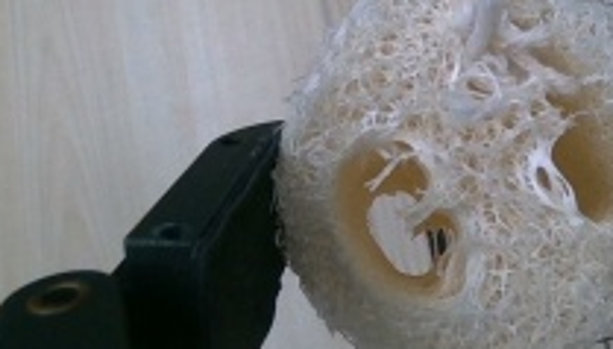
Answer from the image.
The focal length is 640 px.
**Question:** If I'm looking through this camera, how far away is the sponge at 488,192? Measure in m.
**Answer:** About 0.075 m

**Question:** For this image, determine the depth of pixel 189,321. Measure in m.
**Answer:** About 0.072 m

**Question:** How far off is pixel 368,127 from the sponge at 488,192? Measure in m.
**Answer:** About 0.017 m

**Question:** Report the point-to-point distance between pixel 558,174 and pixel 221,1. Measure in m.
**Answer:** About 0.266 m

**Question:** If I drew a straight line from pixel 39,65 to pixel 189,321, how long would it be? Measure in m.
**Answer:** About 0.299 m

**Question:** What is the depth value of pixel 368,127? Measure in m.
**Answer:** About 0.077 m

